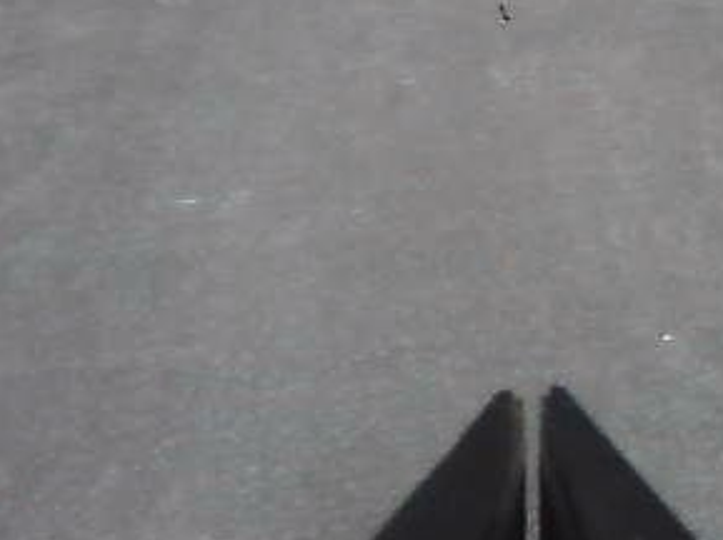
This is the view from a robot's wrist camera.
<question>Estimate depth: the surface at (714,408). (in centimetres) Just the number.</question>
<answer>28.0</answer>
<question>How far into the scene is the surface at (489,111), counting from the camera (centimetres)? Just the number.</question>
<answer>40.1</answer>
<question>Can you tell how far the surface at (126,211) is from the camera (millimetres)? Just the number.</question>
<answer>372</answer>
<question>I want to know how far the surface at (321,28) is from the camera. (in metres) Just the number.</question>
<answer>0.463</answer>
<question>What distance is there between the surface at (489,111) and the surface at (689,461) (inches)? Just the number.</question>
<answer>6.7</answer>
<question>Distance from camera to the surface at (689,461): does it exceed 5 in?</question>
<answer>yes</answer>
